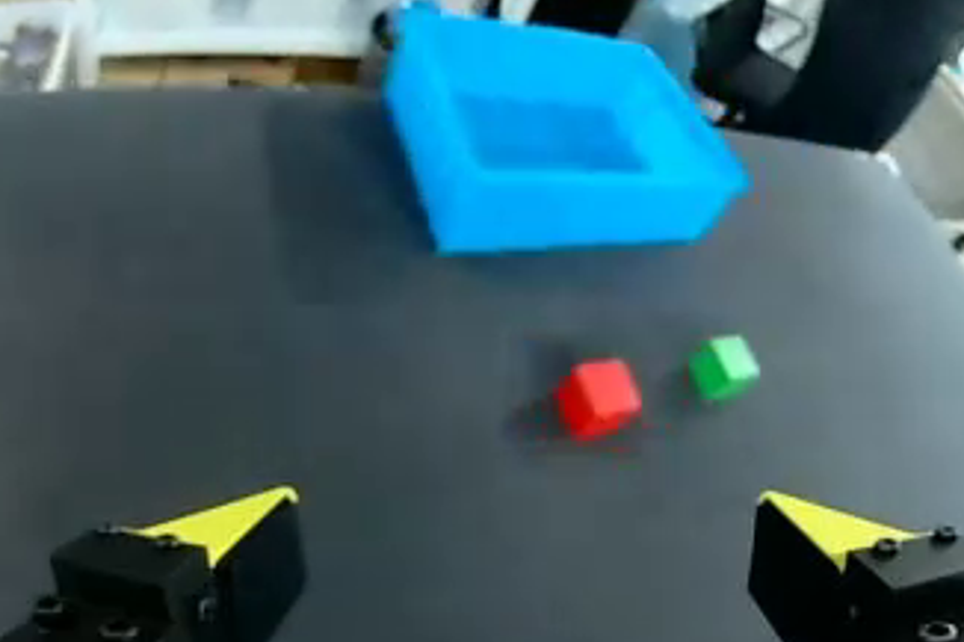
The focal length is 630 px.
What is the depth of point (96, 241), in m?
0.28
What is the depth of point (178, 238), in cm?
31.0
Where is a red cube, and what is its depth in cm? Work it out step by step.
Location: (595, 397)
Edge pixels: (556, 413), (636, 382)
Apparent size = sqrt((636 - 556)^2 + (413 - 382)^2) = 86 px
Real size: about 4.7 cm
Depth = focal length * real size / apparent size = 630 * 4.7 / 86 = 34.4 cm
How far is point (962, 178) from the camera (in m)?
2.26
